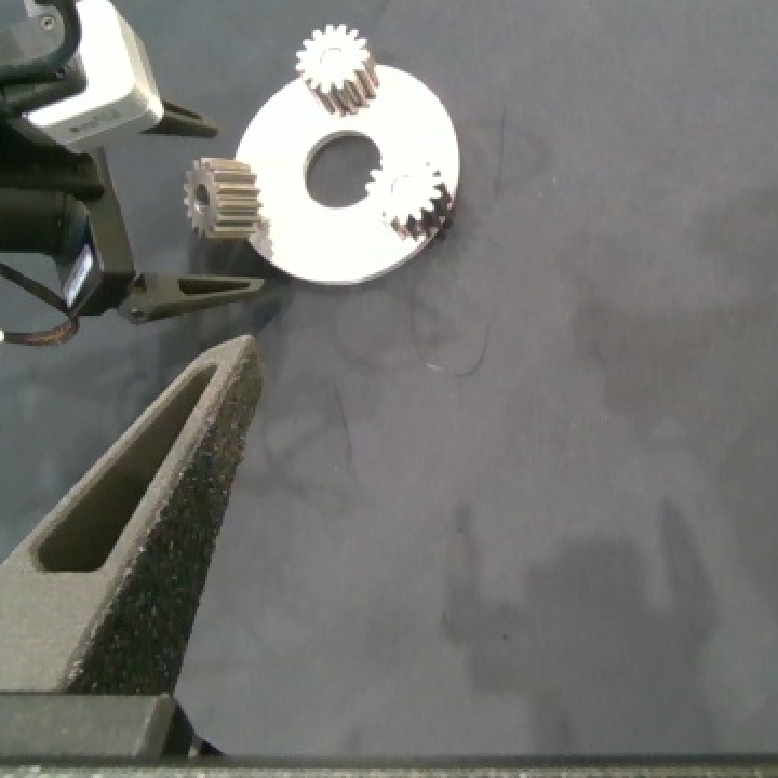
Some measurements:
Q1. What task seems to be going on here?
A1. Assembling gears on a plate

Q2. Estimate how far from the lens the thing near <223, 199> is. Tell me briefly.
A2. Looks like 14.9 inches.

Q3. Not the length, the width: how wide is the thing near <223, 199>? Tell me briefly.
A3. Best guess: 1.6 inches.

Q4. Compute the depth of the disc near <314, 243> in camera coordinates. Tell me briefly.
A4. Roughly 15.8 inches from the viewpoint.

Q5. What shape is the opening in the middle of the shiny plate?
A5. The opening is round.

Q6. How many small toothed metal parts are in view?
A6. There are three small toothed metal parts.

